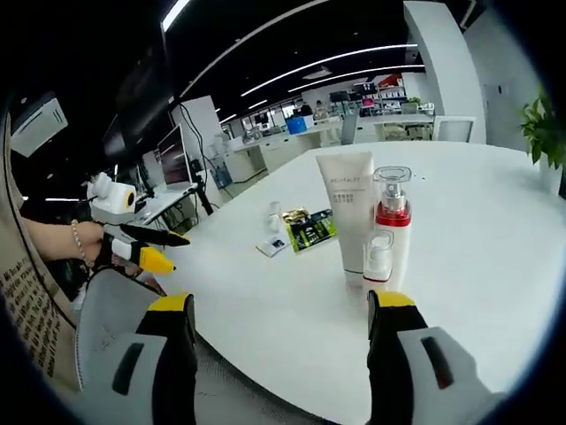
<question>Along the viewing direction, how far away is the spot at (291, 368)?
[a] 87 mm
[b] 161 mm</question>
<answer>[b] 161 mm</answer>
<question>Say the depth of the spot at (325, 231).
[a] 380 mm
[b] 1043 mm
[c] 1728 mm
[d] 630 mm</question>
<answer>[a] 380 mm</answer>
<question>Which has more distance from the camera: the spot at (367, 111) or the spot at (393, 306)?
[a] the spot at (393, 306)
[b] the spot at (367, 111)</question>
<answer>[b] the spot at (367, 111)</answer>
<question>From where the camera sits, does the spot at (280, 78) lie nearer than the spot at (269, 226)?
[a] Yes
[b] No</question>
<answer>[b] No</answer>
